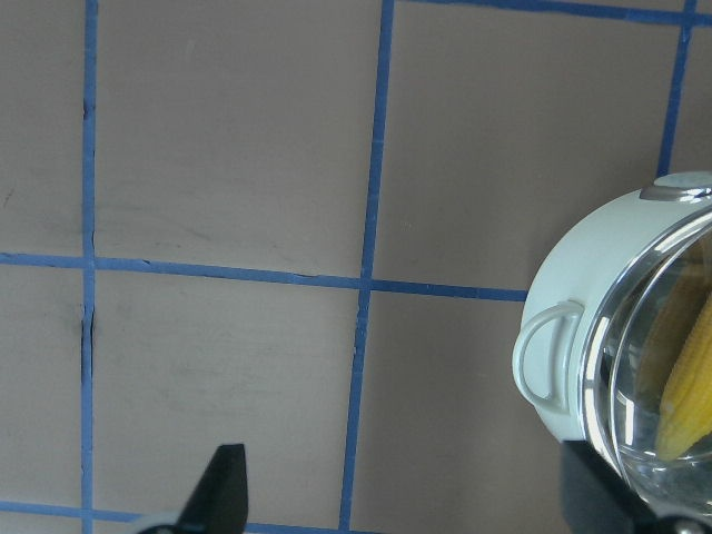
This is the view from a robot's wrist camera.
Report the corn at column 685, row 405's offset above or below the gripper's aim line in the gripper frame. You'd move 7 centimetres down.
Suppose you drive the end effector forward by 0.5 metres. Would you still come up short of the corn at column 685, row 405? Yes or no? no
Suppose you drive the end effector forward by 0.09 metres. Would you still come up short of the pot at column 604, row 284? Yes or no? yes
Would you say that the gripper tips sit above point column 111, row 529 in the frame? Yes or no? Yes.
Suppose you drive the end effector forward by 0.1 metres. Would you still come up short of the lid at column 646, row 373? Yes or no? yes
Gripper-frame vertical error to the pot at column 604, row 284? It's 3 centimetres up in the gripper's frame.
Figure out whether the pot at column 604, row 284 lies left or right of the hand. Easy: right.
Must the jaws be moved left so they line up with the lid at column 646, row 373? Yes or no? no
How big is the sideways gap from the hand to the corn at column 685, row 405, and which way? That's 23 centimetres to the right.
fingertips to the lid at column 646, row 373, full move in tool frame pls Shift 22 centimetres to the right, 5 centimetres down and 25 centimetres forward.
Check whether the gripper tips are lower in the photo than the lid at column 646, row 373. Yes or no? Yes.
